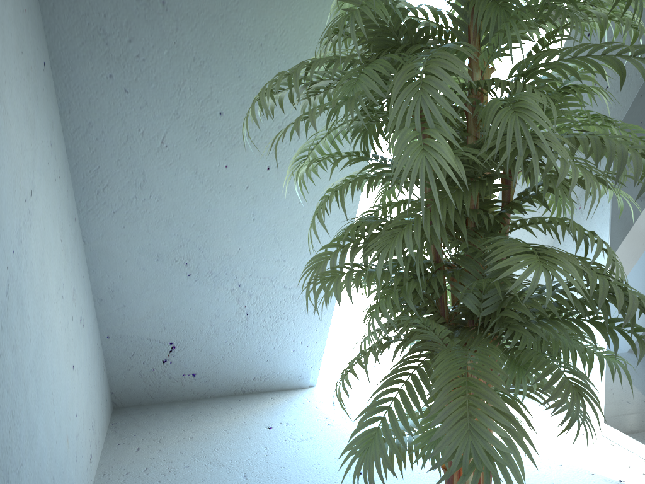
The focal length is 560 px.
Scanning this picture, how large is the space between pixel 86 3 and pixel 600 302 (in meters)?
1.57

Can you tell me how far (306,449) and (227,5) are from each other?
183 centimetres

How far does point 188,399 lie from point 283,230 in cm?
128

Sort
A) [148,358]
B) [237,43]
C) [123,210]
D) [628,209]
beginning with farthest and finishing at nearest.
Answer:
[148,358] → [628,209] → [123,210] → [237,43]

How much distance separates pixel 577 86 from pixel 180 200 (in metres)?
1.46

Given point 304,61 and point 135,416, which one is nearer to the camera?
point 304,61

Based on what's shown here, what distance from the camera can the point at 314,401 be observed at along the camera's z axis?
3.04 m

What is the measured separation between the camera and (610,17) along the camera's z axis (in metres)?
1.28

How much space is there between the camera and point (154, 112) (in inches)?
75.1

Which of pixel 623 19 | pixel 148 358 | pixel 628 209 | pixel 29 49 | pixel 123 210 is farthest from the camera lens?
pixel 148 358

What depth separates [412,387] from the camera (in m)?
1.25

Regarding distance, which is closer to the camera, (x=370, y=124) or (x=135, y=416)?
(x=370, y=124)

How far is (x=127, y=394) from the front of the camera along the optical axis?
9.61 feet

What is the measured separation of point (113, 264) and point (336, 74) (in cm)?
140

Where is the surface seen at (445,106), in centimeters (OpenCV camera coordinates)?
(22, -24, 98)

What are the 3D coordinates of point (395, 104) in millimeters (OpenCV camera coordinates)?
(137, -257, 1043)

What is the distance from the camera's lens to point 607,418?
2.54 metres

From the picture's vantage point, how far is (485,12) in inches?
46.7

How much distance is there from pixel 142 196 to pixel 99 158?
22 cm

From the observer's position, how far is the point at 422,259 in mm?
1176

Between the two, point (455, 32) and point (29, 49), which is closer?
point (455, 32)

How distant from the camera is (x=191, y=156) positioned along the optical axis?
6.75 ft

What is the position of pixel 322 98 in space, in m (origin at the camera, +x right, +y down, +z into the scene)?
(0.00, -0.39, 1.50)
